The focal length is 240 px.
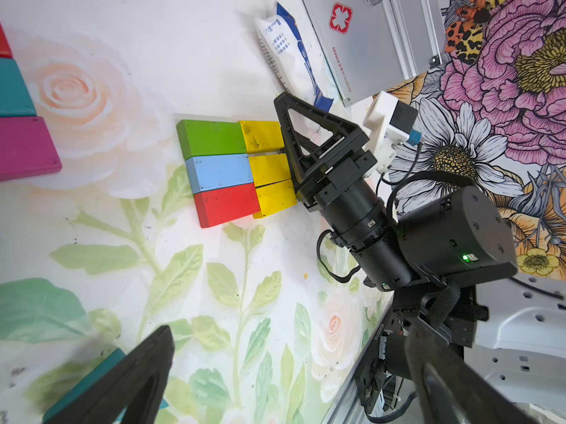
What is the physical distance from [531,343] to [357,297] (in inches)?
8.88

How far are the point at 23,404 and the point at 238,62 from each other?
0.305 metres

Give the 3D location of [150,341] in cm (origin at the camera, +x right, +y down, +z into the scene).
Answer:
(-4.6, 4.2, 8.6)

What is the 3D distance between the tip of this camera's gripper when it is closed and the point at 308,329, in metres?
0.235

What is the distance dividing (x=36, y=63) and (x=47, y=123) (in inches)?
1.43

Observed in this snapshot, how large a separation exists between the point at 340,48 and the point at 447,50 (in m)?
0.301

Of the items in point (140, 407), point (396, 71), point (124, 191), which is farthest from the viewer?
point (396, 71)

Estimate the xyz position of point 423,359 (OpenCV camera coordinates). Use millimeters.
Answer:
(51, 50, 85)

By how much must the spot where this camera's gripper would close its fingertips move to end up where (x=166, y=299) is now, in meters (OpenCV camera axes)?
(-0.096, 0.017, 0.097)

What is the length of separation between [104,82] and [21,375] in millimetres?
178

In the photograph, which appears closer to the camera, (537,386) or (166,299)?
(166,299)

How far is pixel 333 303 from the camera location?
0.355 metres

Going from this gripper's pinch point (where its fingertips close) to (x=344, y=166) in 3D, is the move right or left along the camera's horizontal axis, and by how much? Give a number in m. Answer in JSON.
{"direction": "right", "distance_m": 0.050}

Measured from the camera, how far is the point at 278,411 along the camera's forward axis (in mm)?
262

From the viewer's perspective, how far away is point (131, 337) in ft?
0.574

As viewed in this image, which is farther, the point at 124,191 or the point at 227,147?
the point at 227,147

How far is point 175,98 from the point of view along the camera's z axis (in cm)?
21.5

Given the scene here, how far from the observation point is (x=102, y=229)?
16.9cm

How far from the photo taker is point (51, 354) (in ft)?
0.481

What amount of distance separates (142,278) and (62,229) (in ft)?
0.186

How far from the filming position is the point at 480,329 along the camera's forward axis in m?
0.211

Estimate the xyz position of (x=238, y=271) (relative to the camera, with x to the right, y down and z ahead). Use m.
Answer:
(-0.044, 0.056, 0.244)

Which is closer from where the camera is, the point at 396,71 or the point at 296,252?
the point at 296,252

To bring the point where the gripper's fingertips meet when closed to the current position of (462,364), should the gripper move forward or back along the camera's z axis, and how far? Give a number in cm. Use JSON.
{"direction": "back", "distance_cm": 2.6}

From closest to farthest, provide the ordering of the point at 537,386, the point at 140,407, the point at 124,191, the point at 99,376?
the point at 140,407 < the point at 99,376 < the point at 124,191 < the point at 537,386

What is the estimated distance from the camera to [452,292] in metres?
0.209

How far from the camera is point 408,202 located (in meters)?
0.636
